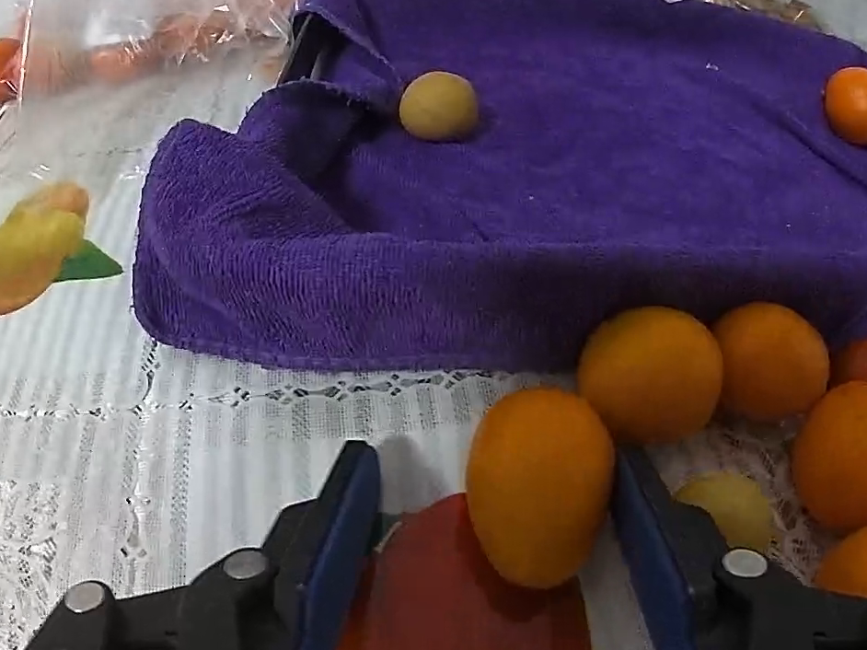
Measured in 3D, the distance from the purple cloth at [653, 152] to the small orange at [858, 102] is 134 mm.
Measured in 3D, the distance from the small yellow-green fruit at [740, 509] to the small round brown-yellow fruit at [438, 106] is 156 mm.
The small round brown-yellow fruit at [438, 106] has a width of 28 mm.
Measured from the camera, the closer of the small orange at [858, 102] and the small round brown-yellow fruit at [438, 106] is the small round brown-yellow fruit.
